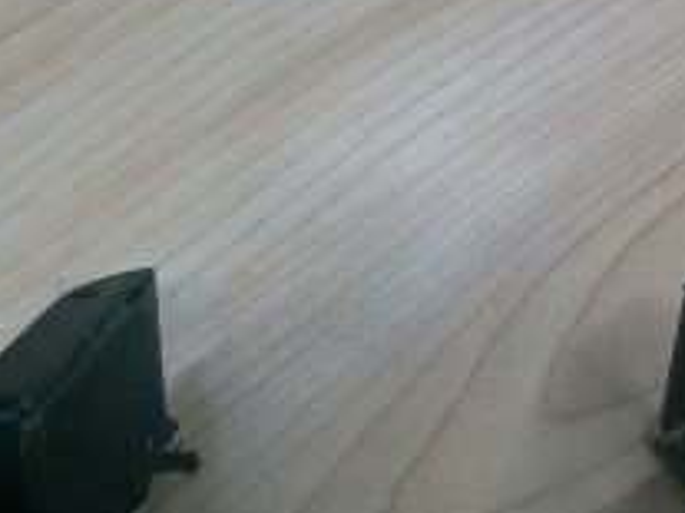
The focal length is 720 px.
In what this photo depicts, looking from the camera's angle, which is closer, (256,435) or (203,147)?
(256,435)

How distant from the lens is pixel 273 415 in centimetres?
10.3

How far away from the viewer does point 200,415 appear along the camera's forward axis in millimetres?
103

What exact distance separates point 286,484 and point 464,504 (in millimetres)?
25

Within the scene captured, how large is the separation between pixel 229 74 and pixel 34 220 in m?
0.04

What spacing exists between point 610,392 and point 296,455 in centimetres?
4.7

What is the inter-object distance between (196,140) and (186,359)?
4.1 centimetres

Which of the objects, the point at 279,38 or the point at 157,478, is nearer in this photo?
the point at 157,478

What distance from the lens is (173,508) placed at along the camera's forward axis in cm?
9.6

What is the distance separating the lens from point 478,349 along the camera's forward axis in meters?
0.11

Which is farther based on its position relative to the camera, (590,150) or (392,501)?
(590,150)

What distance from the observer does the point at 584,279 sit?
114 millimetres

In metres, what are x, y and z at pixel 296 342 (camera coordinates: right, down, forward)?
(-0.007, 0.013, 0.109)

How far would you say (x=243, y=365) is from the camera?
0.11 meters

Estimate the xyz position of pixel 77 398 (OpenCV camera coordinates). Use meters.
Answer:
(-0.025, 0.013, 0.067)

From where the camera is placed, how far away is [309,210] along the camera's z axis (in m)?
0.12

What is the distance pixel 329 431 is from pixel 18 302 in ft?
0.17

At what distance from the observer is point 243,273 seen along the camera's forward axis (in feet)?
0.38

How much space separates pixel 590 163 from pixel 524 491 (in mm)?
59

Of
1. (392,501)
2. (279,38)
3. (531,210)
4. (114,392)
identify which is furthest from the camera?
(279,38)

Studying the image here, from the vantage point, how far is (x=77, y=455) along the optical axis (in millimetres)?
66

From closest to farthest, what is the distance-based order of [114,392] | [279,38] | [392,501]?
1. [114,392]
2. [392,501]
3. [279,38]

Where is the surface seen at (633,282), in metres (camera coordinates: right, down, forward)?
(0.046, 0.004, 0.113)
